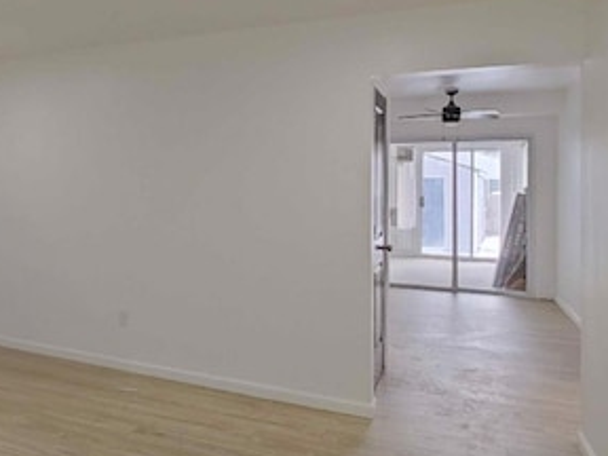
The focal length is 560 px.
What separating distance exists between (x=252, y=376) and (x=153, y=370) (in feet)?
2.61

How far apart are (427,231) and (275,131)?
23.2 feet

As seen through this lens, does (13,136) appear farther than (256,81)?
Yes

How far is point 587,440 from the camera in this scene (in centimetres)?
324

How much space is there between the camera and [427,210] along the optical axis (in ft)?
34.3

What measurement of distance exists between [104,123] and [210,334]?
1.79 m

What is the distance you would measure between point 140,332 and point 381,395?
1.77 metres

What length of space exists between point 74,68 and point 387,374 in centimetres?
336

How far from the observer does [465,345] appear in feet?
17.4

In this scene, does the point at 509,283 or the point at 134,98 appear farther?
the point at 509,283

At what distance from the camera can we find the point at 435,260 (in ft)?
33.0

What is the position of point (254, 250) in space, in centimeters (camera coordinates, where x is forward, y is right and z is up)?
(387, -37, -14)

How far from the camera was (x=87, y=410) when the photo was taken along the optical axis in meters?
3.49

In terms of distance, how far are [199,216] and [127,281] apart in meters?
0.81

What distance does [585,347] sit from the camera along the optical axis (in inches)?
129

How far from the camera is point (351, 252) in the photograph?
366 centimetres

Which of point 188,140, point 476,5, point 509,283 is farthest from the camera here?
point 509,283

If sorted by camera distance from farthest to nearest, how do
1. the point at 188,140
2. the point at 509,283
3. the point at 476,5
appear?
1. the point at 509,283
2. the point at 188,140
3. the point at 476,5

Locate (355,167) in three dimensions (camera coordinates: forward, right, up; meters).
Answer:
(3.59, 0.30, 0.39)

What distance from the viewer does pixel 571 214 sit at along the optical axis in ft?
20.6

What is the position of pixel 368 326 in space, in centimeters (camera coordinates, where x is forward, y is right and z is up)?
(367, 36, -59)

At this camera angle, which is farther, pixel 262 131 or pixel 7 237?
pixel 7 237

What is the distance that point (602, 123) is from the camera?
2.88m
